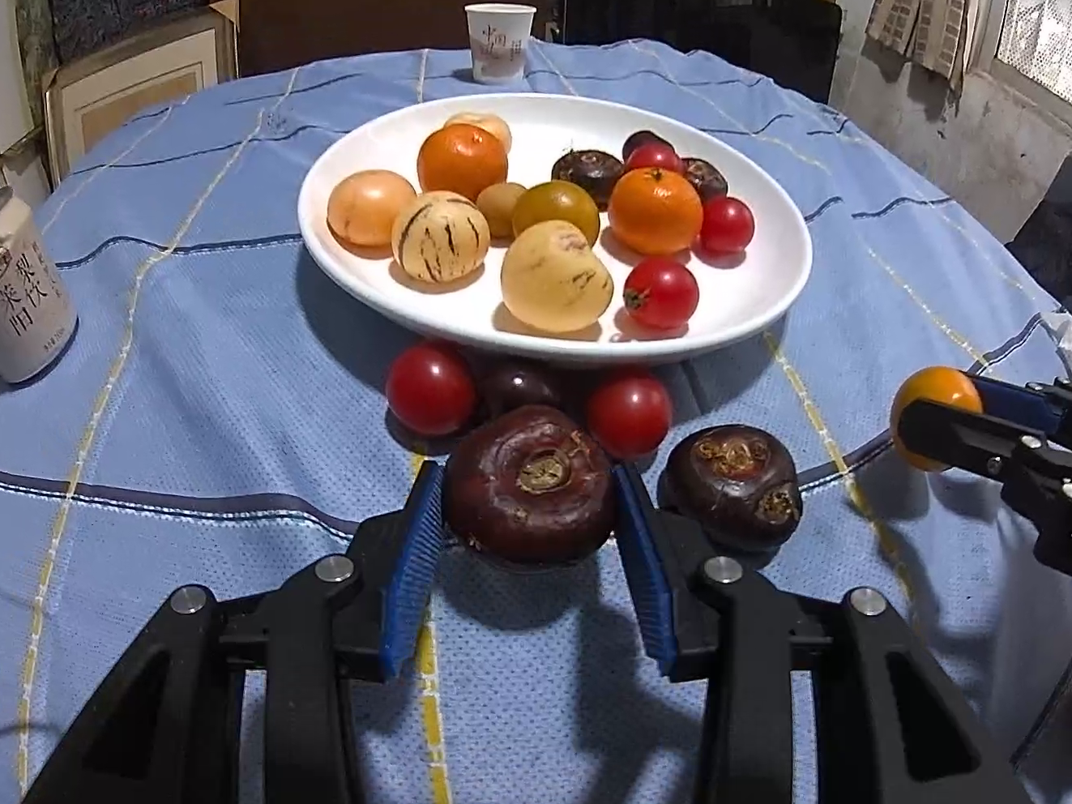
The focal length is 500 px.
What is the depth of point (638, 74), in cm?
51.5
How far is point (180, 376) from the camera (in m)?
0.167
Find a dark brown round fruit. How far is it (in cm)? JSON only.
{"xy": [531, 508], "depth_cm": 10.4}
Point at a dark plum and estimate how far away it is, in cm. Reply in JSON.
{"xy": [523, 387], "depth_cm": 15.0}
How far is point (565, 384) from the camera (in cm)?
15.5
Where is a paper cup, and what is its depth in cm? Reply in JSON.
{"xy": [500, 44], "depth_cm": 42.8}
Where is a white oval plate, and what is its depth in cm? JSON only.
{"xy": [778, 297], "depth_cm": 18.0}
